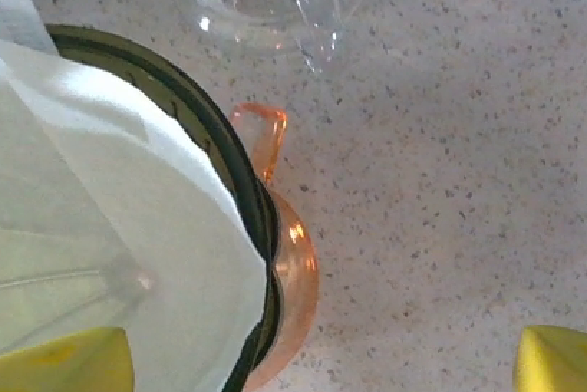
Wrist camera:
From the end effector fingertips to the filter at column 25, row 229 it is 102 mm.
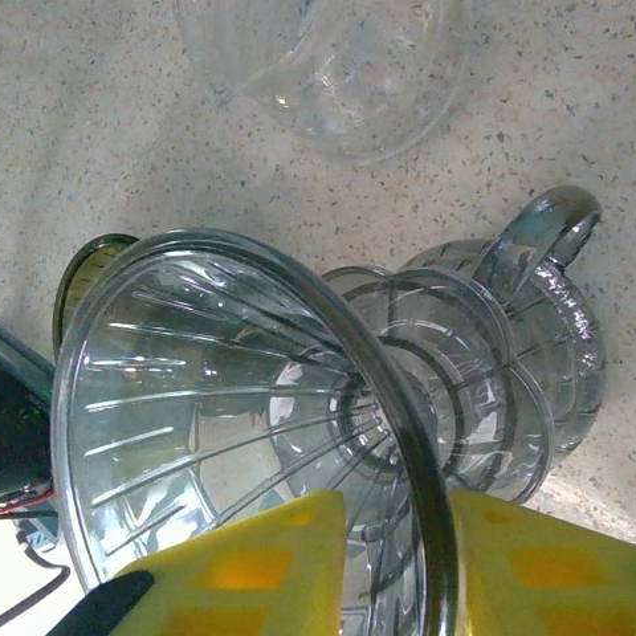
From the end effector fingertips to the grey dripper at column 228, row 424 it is 68 mm.
